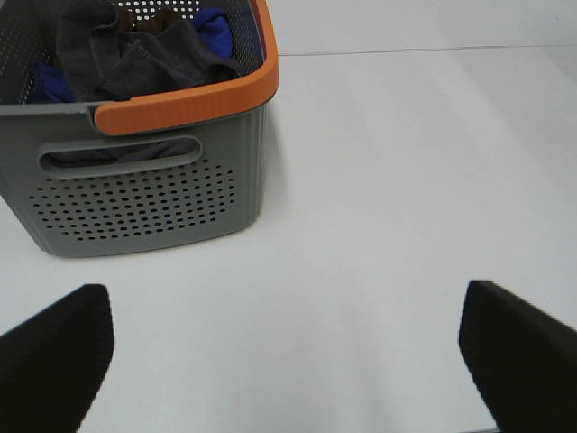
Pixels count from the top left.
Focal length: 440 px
Q: Calculate the end-effector-frame translation, excluding approach, that aligns the gripper with the towel @ (136, 54). (Unit: inches) Round it. Answer in a sentence.
A: Move 6 inches to the left and 2 inches up to align with the towel @ (136, 54).
Q: Tell me the distance from the camera to the towel @ (136, 54). (Unit: inches) Round it. Tell me briefly.
A: The towel @ (136, 54) sits about 18 inches away.
Q: Is the grey perforated basket @ (136, 203) on the left or right of the gripper as seen in the photo? Tell me briefly.
A: Left!
Q: Distance of the grey perforated basket @ (136, 203) from the lens? (Unit: inches) Round it. Tell me briefly.
A: Looks like 15 inches.
